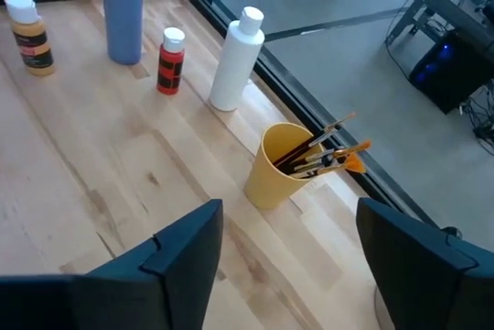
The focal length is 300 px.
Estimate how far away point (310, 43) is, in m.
2.321
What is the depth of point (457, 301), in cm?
5.9
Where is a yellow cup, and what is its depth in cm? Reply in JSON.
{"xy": [272, 186], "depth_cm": 35.5}
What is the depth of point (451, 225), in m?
1.806
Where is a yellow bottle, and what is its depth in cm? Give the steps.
Location: (27, 26)
Endpoints: (17, 41), (45, 31)
Apparent size = sqrt((45 - 17)**2 + (41 - 31)**2) = 30 px
True size ~ 3.4 cm
Depth = focal length * true size / apparent size = 300 * 3.4 / 30 = 34.0 cm
